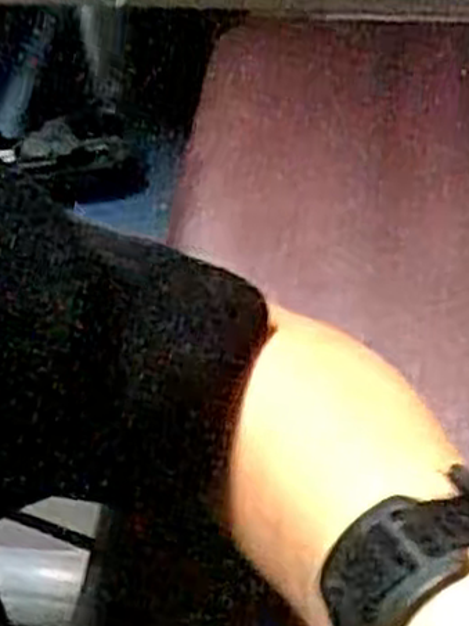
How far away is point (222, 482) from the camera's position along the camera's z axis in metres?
0.347

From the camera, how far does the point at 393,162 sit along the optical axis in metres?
0.716

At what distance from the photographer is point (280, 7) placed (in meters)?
0.619

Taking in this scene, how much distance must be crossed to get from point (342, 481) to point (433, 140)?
16.33 inches

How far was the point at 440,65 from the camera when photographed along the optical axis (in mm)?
633

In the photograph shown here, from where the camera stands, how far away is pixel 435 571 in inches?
9.24

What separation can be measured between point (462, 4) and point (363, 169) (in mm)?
163

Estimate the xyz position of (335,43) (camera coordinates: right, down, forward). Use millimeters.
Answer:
(65, -173, 641)

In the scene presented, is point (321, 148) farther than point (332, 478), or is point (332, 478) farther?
point (321, 148)

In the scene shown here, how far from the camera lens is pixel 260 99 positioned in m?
0.701

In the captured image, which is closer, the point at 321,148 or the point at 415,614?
the point at 415,614

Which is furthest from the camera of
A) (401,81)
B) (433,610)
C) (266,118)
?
(266,118)

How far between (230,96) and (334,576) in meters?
0.500

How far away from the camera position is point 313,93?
67.9cm

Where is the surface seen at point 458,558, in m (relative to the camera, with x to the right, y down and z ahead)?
(0.051, 0.055, 0.235)

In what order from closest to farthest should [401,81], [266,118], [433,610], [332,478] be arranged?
[433,610] → [332,478] → [401,81] → [266,118]

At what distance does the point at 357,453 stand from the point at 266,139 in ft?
1.449

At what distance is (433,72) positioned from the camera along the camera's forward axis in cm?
63.9

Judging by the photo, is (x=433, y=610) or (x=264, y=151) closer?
(x=433, y=610)

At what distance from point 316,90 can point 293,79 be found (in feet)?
0.055

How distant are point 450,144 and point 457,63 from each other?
0.077 meters

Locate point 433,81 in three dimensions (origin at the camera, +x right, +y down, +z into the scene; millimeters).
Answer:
(128, -149, 645)

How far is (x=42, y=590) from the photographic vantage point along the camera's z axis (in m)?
0.521
